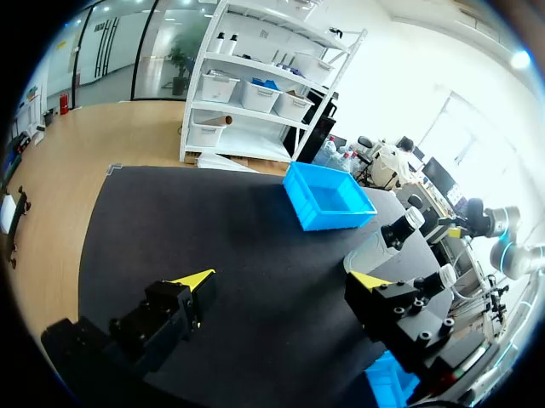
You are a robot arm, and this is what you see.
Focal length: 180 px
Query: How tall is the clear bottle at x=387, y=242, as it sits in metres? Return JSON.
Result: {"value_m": 0.191}
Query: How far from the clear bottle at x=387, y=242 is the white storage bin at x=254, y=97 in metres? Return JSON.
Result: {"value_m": 1.348}
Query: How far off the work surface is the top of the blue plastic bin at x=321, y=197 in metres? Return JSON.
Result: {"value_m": 0.073}
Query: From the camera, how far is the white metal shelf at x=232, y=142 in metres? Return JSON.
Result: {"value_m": 1.602}
